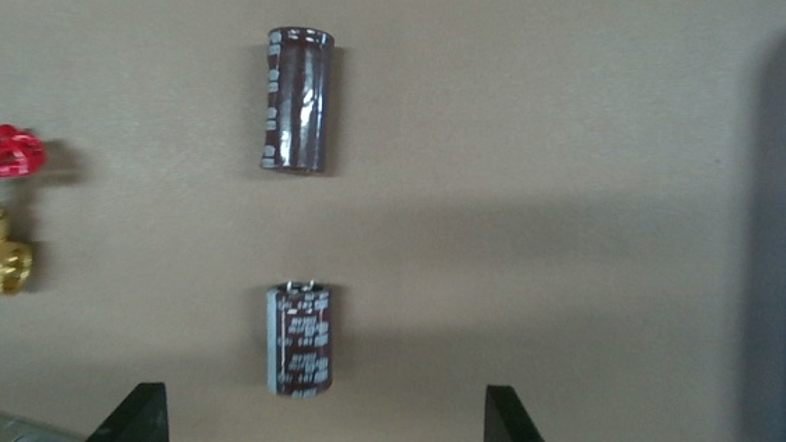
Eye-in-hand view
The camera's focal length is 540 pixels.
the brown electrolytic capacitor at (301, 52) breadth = 2.5 centimeters
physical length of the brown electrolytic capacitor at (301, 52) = 6.1 centimeters
